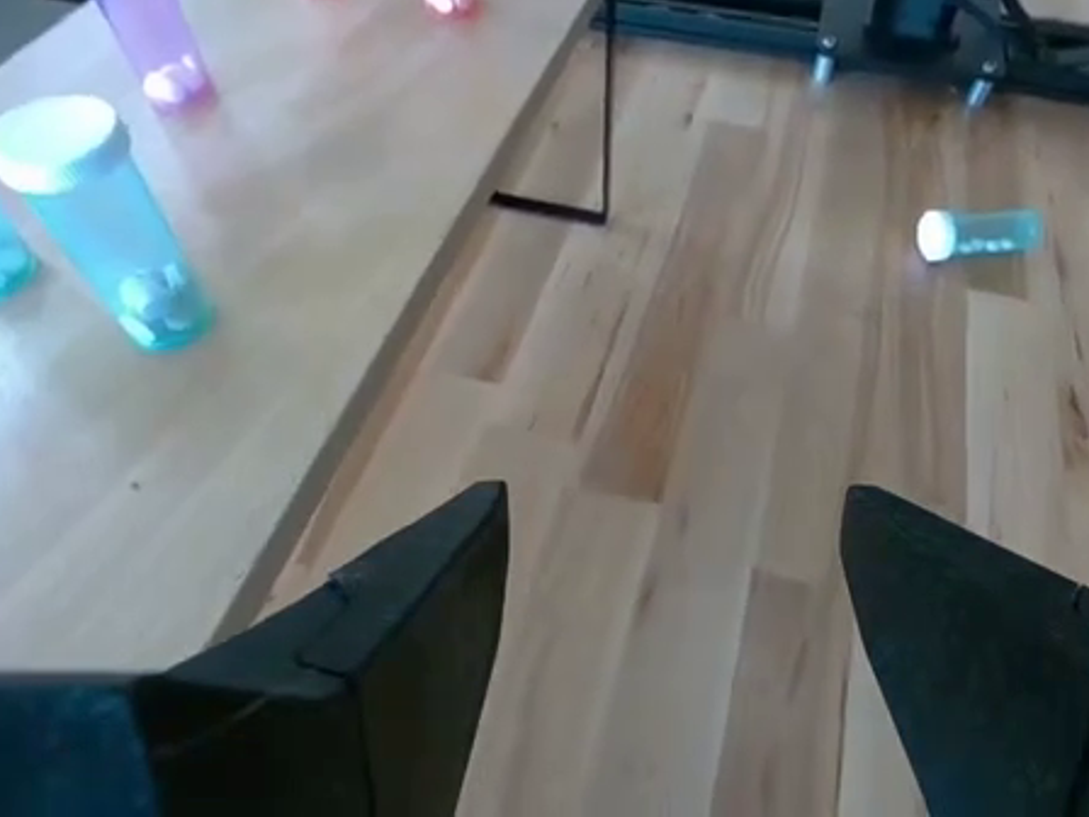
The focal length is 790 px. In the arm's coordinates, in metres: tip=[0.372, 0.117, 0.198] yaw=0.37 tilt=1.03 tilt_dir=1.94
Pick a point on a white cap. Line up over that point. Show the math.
White cap: pixel (57, 144)
Spot straight below the gripper: below the image
Error right in the image ~ -0.131 m
Error up in the image ~ 0.091 m
Image right, in the arm's axes = (cos(yaw), sin(yaw)) = (cos(0.37), sin(0.37)) = (0.932, 0.362)
Image up, in the arm's axes = (-sin(yaw), cos(yaw)) = (-0.362, 0.932)
Move = error right * image right + error up * image up = -0.131 * (0.932, 0.362) + 0.091 * (-0.362, 0.932) = (-0.155, 0.037) m
Goal = tip + move = (0.372, 0.117) + (-0.155, 0.037) = (0.217, 0.154) m
Length of the move = sqrt((-0.155)**2 + 0.037**2) = 0.159 m
Lined up to begin with (within 0.02 m)? 0.159 >= 0.02, so no
